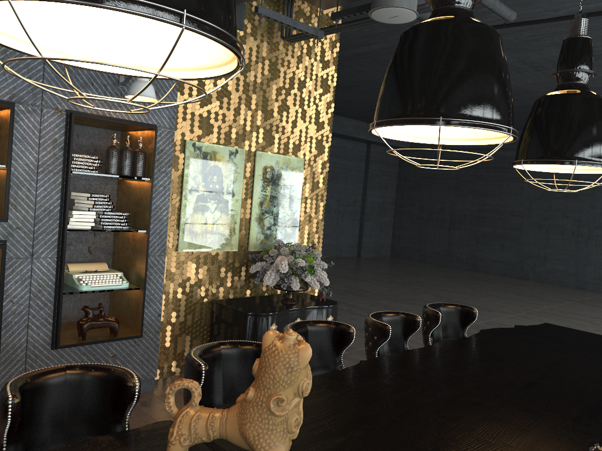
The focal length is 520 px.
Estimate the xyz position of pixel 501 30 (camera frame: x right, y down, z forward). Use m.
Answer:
(2.71, -2.57, 7.05)

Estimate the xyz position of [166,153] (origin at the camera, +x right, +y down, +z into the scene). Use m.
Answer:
(-1.18, -0.58, 4.55)

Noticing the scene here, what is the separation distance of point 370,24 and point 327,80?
4.87 ft

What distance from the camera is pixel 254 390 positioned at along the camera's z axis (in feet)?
5.36

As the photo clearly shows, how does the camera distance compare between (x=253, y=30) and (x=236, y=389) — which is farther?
(x=253, y=30)

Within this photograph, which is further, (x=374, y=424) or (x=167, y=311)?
(x=167, y=311)

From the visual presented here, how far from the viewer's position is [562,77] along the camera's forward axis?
321 cm

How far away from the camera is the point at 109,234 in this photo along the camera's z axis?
16.0 ft

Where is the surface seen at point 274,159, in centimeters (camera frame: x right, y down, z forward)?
(-29, -67, 572)

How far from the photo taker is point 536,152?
3114 mm

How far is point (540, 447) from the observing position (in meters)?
2.13

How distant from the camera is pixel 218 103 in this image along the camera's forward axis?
5.20m

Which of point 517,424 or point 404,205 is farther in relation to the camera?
point 404,205

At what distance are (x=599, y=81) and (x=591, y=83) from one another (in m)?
0.17

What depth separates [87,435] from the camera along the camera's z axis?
2.09m

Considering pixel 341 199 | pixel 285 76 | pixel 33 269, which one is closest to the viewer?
pixel 33 269

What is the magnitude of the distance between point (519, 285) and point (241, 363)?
42.5 feet

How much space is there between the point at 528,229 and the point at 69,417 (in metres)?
15.1

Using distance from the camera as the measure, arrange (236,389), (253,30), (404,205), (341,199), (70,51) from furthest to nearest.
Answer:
(404,205)
(341,199)
(253,30)
(236,389)
(70,51)

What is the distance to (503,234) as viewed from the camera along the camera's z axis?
51.4 ft

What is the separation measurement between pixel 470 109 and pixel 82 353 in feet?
11.8

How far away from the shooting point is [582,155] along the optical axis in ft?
9.78

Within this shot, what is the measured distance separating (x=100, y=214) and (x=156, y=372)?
1513mm
